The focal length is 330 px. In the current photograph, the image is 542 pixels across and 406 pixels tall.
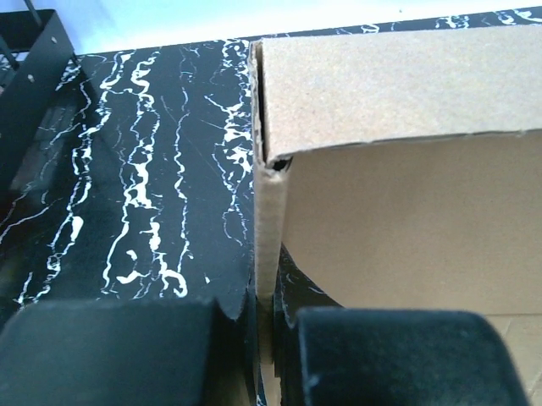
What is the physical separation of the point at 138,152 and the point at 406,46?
30.6 centimetres

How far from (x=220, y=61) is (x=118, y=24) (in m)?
0.17

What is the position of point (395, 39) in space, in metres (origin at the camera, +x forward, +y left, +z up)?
(0.093, -0.035, 0.048)

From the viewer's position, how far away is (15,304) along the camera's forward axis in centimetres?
23.8

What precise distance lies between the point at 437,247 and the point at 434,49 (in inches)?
4.16

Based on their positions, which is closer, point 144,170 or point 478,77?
point 478,77

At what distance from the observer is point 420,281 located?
178 mm

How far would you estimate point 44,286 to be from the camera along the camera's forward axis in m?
0.25

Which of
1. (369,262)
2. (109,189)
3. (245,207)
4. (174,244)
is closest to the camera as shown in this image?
(369,262)

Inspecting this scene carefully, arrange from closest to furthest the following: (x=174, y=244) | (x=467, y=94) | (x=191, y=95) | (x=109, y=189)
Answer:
(x=467, y=94), (x=174, y=244), (x=109, y=189), (x=191, y=95)

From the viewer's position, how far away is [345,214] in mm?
147

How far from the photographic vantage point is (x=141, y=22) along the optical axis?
493 millimetres

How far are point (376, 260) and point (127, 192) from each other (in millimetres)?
236

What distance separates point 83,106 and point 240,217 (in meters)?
0.27

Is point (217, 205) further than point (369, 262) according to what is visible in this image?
Yes

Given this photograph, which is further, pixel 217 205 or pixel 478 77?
pixel 217 205

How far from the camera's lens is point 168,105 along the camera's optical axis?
15.55 inches

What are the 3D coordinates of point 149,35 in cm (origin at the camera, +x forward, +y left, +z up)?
(50.4, 18.9, 26.3)

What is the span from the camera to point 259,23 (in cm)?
51.8

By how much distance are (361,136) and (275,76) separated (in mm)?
30

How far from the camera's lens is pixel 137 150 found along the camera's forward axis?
34.4cm

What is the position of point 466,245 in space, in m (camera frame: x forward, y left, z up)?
(0.164, -0.097, -0.020)

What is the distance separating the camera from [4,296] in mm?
242
